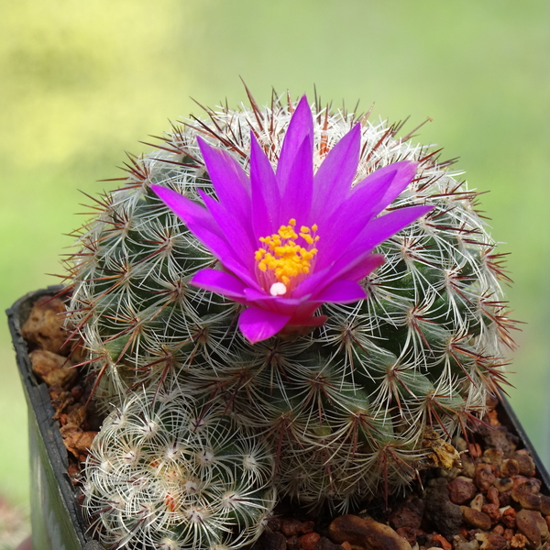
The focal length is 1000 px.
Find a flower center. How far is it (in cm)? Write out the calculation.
Pixel: (286, 257)
Edges: (269, 292), (303, 225)
Span in pixels = √((303 - 269)² + (292 - 225)²) = 75 px
Physical span ≈ 1.0 cm
Distance from the camera = focal length × physical span / span in pixels = 1000 × 1.0 / 75 = 13.3 cm
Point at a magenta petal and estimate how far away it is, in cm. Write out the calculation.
Pixel: (263, 192)
Edges: (251, 132), (268, 235)
Span in pixels = √((268 - 251)² + (235 - 132)²) = 104 px
Physical span ≈ 1.4 cm
Distance from the camera = focal length × physical span / span in pixels = 1000 × 1.4 / 104 = 13.5 cm
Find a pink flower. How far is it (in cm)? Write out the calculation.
Pixel: (291, 225)
Edges: (192, 278), (415, 170)
Span in pixels = √((415 - 192)² + (278 - 170)²) = 248 px
Physical span ≈ 3.4 cm
Distance from the camera = focal length × physical span / span in pixels = 1000 × 3.4 / 248 = 13.7 cm
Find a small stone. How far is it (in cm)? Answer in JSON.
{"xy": [442, 508], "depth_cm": 16.6}
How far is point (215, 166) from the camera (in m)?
0.138
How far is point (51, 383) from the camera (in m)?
0.183
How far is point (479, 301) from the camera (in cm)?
15.9
